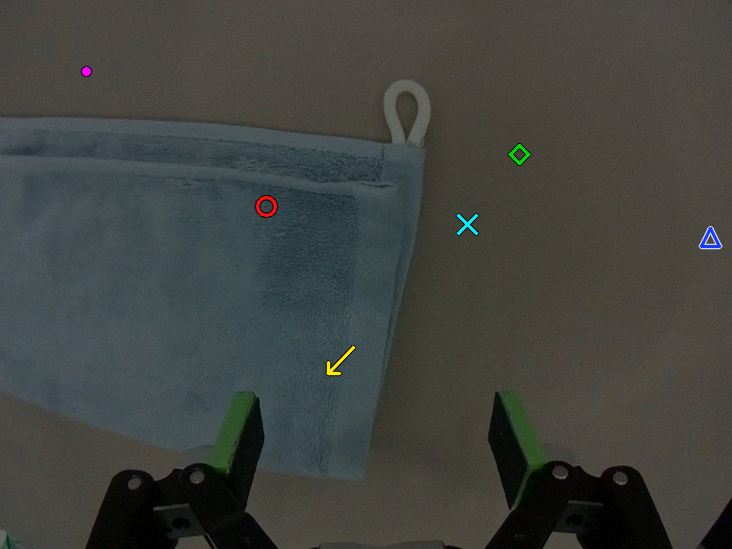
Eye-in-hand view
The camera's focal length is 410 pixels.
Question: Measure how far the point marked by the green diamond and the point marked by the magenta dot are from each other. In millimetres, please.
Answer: 229

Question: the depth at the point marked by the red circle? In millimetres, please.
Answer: 187

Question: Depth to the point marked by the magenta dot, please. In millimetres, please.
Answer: 164

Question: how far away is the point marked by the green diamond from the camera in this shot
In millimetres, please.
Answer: 186

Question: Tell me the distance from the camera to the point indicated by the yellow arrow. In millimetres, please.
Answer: 210

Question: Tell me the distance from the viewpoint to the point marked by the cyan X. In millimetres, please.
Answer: 194

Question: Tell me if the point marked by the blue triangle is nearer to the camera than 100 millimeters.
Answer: No

